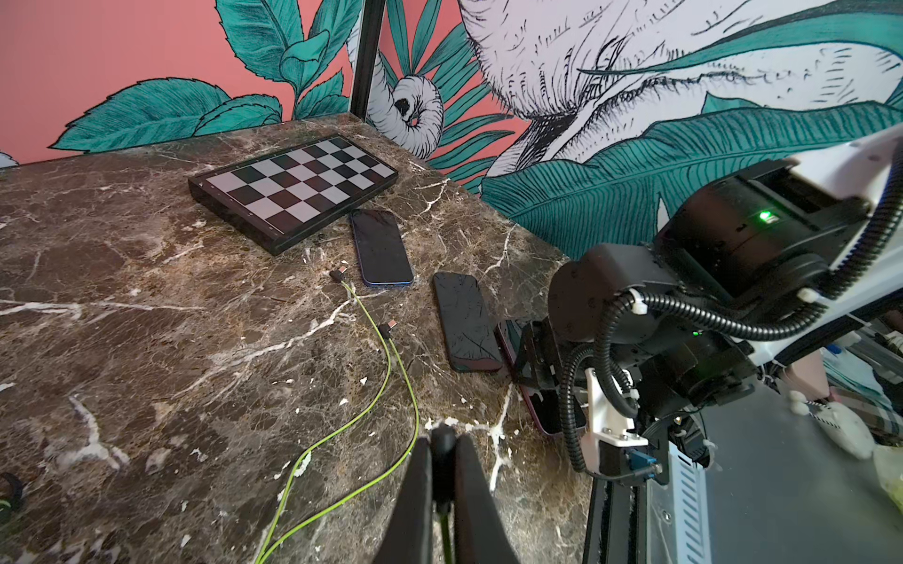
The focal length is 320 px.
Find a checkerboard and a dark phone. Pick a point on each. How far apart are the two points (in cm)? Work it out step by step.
Checkerboard: pixel (280, 194), depth ≈ 43.3 cm
Dark phone: pixel (471, 345), depth ≈ 40.3 cm
Difference in the image plane ≈ 31.9 cm
Depth difference = 43.3 - 40.3 = 3.0 cm
Total distance = √(difference in the image plane² + depth difference²) = √(31.9² + 3.0²) = 32.0 cm
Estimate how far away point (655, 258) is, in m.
0.231
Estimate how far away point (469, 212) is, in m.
0.636
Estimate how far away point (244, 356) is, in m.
0.305
